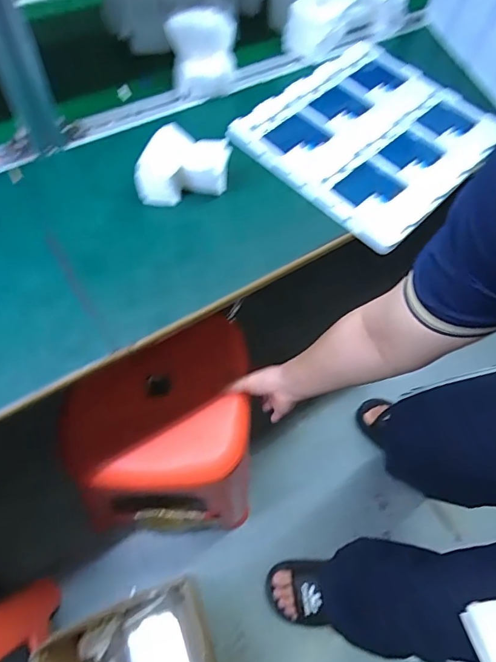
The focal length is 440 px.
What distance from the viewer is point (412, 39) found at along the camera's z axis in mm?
753

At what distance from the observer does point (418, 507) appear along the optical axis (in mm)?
1082

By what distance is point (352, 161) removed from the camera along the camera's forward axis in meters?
0.587

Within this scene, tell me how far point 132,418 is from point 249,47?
654mm

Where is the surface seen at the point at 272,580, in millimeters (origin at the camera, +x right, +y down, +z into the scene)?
(52, 529, 965)

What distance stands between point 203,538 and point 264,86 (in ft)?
3.039

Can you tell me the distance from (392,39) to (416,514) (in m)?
1.014

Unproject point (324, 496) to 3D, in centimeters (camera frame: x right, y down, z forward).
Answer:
(18.4, 39.8, 108.4)

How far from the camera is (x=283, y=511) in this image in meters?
1.061

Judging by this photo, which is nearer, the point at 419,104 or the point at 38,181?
the point at 38,181

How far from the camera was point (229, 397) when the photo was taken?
2.291 ft

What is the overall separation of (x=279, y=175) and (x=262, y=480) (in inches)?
30.26

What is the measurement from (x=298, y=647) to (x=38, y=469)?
696mm

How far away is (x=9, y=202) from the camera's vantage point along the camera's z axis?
521 millimetres

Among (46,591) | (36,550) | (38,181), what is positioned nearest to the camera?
(38,181)

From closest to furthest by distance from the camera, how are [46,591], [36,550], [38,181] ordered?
[38,181], [46,591], [36,550]

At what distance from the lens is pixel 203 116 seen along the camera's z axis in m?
0.629

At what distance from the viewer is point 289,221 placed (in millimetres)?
554

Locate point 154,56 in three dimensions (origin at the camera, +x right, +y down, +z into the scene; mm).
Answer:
(-140, -411, 627)

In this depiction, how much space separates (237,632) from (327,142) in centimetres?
96.1

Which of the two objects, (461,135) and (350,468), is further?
(350,468)

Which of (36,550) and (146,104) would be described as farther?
(36,550)

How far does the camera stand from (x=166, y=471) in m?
0.671
